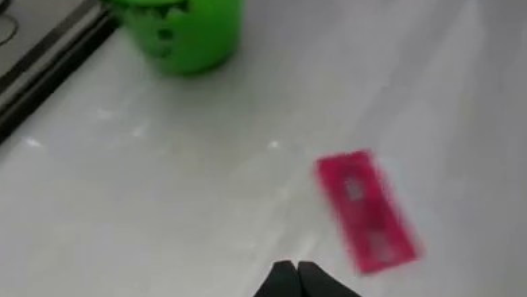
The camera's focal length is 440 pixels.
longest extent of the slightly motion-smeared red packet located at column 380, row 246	111 mm
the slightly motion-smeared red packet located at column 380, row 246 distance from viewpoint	358 mm
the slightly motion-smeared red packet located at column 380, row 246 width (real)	47 mm
